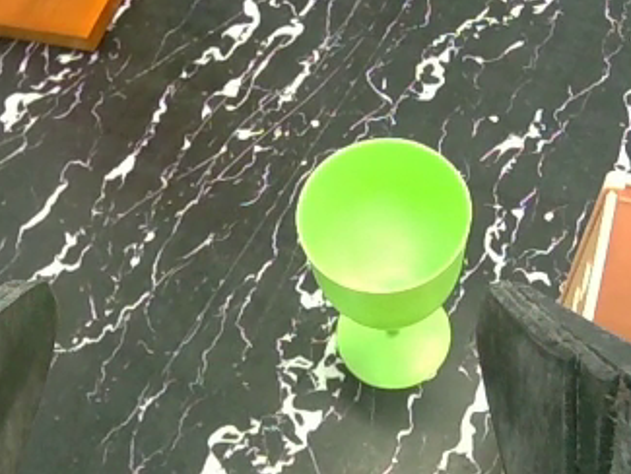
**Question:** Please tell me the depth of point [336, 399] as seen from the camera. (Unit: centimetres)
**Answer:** 49.1cm

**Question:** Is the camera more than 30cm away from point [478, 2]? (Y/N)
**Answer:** Y

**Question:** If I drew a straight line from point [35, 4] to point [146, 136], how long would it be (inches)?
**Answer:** 7.1in

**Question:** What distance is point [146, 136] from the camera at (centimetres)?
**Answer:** 60.7cm

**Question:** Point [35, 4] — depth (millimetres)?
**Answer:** 665mm

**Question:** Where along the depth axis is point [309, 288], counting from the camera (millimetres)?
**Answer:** 529mm

